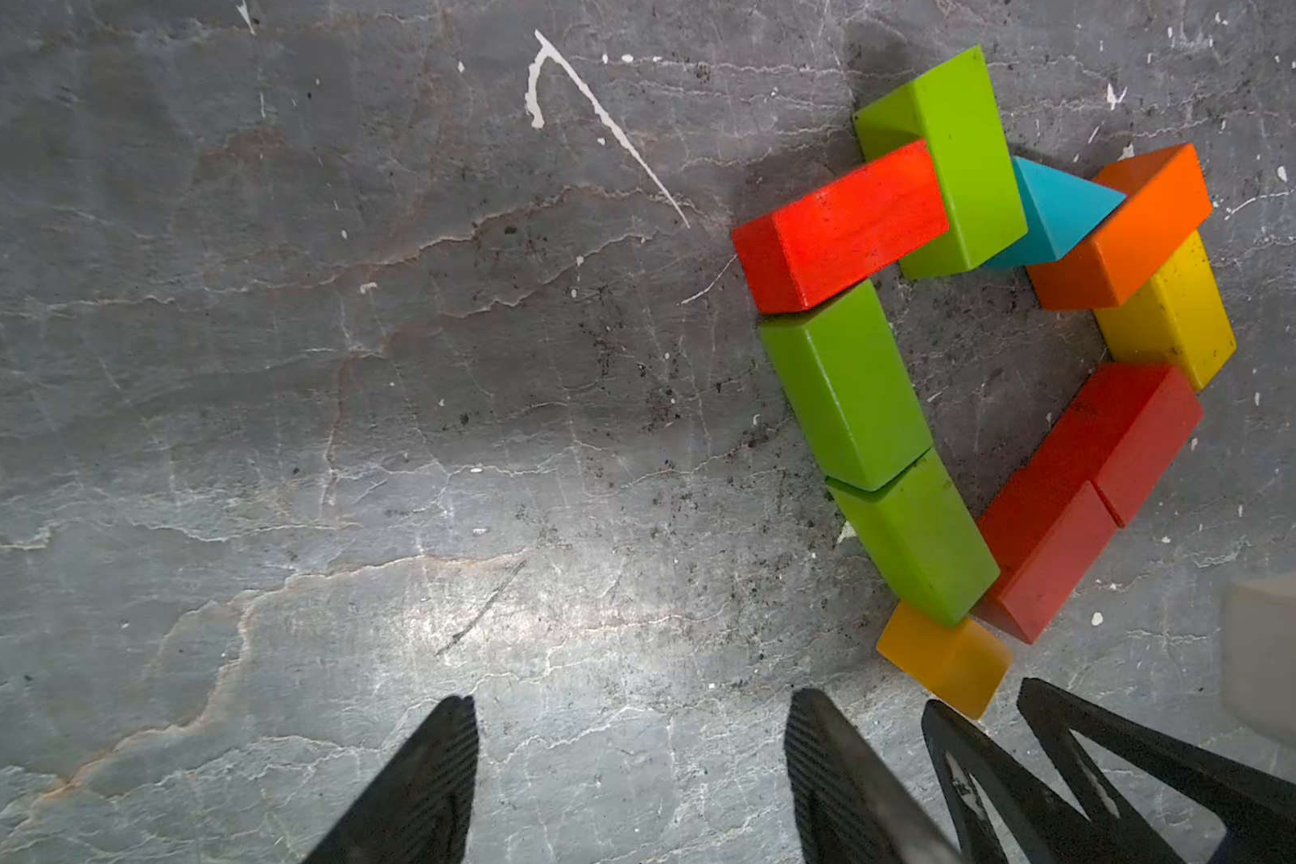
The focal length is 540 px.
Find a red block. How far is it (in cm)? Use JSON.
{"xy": [829, 239], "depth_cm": 16.3}
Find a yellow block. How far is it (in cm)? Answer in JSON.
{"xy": [1173, 320], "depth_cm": 21.6}
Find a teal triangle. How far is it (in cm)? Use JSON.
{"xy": [1065, 202], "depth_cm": 18.9}
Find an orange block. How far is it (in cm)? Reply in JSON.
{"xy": [1108, 266], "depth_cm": 19.9}
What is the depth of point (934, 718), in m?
0.194
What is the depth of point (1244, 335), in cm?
27.4
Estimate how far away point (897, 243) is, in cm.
17.0
